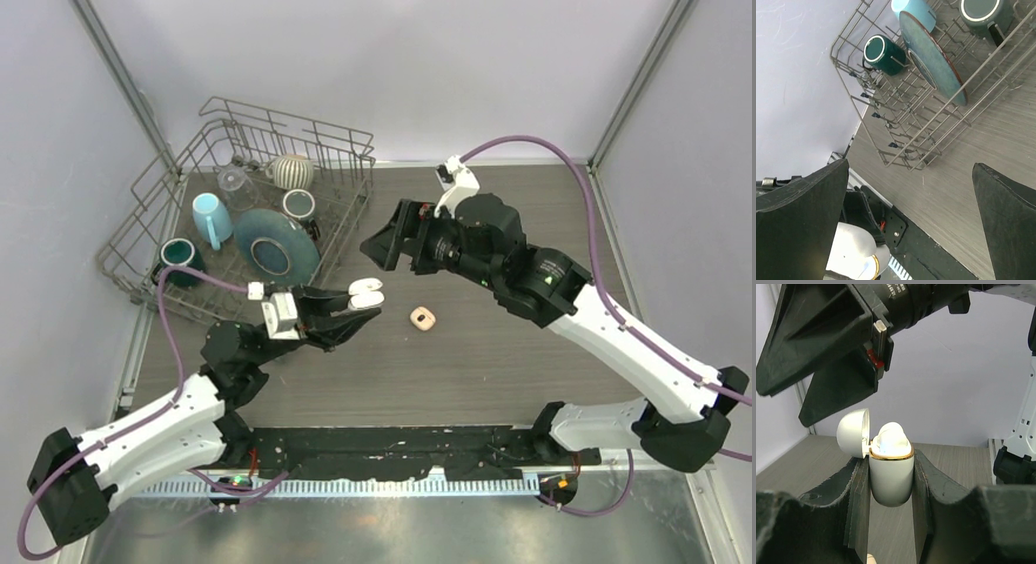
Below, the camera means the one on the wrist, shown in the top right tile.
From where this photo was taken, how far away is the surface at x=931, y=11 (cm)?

about 56.9 centimeters

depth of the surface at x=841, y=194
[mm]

about 139 millimeters

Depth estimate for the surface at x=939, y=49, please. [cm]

about 33.2 centimeters

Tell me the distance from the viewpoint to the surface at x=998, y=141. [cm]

about 45.2 centimeters

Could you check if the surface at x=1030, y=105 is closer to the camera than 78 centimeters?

yes

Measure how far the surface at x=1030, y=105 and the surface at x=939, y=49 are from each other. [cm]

about 22.8 centimeters

